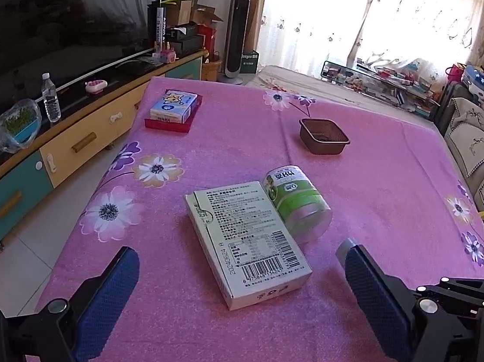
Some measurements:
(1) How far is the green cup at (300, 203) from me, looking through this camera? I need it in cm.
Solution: Around 24.4 cm.
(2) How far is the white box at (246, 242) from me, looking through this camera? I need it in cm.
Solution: Around 22.3 cm.
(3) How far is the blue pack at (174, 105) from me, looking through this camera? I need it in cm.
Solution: Around 38.7 cm.
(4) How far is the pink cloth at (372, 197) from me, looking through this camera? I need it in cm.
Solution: Around 33.4 cm.
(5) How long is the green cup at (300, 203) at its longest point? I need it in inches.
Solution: My estimate is 3.3 in.
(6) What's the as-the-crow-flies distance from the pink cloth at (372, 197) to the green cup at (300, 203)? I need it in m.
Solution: approx 0.155 m
